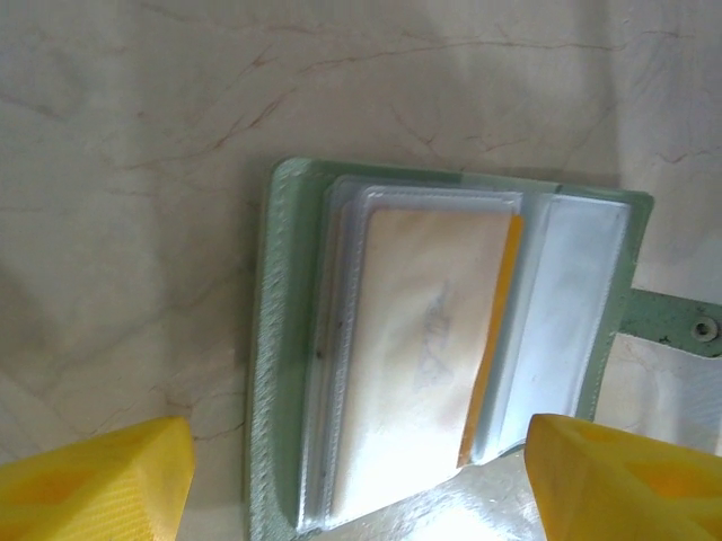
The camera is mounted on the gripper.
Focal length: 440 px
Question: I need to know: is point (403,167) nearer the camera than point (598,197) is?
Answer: yes

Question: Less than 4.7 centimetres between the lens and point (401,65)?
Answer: no

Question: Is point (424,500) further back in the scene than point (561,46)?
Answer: yes

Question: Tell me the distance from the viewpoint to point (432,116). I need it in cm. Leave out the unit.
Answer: 11.8

